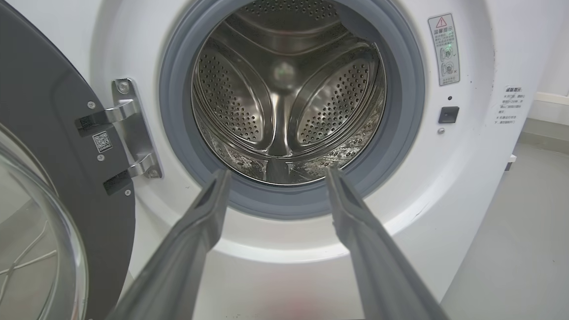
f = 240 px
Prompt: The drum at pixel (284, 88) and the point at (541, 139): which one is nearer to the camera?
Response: I'd say the drum at pixel (284, 88).

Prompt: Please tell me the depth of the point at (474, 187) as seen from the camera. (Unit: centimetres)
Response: Roughly 34.9 cm.

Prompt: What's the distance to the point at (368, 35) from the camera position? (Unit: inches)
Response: 11.8 in.

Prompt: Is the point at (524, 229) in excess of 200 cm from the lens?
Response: No

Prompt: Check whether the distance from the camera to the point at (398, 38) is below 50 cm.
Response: Yes

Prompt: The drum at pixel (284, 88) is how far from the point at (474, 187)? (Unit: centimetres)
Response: About 49.5 cm.

